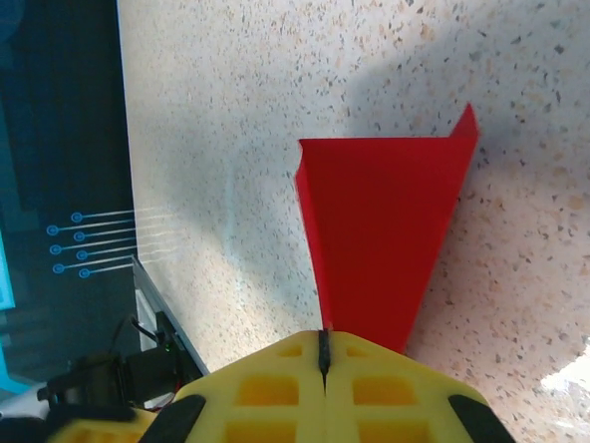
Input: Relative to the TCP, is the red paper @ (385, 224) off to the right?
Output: yes
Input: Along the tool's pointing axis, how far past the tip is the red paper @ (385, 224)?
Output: ~5.2 centimetres
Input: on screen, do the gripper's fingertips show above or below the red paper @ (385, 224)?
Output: below
